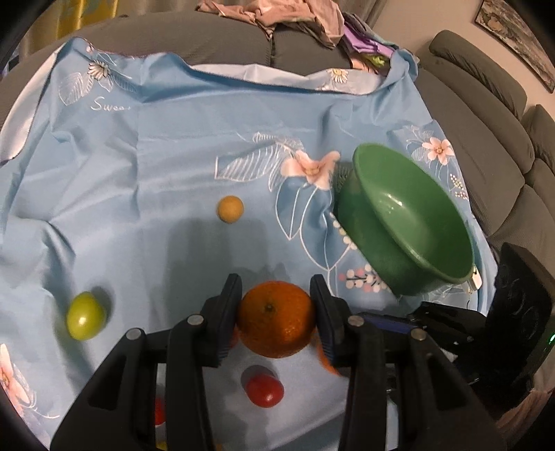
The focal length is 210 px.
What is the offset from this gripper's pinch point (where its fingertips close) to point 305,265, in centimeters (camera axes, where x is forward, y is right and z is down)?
(7.8, 2.8, 0.4)

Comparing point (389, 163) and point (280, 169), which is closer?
point (280, 169)

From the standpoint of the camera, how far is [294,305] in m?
0.094

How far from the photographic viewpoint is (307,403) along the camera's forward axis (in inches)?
5.08

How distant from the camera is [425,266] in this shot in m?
0.146

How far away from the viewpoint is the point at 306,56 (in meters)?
0.431

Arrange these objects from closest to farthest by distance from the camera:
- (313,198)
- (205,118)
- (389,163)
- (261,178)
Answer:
(313,198) < (261,178) < (389,163) < (205,118)

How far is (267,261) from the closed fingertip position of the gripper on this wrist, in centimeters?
7.1

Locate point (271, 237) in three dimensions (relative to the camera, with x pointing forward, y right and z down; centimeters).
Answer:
(21.8, -0.7, 1.1)

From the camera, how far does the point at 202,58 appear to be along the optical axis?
32.1 centimetres

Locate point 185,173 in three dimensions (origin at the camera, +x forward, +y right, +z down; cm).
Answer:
(19.5, -9.3, -5.4)

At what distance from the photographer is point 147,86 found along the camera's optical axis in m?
0.276

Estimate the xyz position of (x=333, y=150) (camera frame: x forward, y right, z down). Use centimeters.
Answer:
(32.7, 9.2, -12.5)

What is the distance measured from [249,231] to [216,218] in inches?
1.44

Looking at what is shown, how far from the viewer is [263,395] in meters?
0.114

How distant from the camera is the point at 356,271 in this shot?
0.605 feet

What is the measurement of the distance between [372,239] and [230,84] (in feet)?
1.425

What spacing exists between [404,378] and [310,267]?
15.9cm

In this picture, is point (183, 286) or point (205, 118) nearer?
point (183, 286)

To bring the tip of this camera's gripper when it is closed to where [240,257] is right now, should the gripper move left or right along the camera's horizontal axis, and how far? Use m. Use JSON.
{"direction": "left", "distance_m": 0.035}

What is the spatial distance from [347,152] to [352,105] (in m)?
0.212

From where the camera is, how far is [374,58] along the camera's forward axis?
0.455 metres

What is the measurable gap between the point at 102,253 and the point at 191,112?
277mm

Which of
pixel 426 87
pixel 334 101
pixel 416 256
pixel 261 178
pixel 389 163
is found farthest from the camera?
pixel 426 87

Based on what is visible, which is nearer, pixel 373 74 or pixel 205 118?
pixel 205 118

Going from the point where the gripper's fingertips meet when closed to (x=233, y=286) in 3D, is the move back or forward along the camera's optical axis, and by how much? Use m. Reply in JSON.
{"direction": "back", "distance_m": 0.026}

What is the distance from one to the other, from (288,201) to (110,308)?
208mm
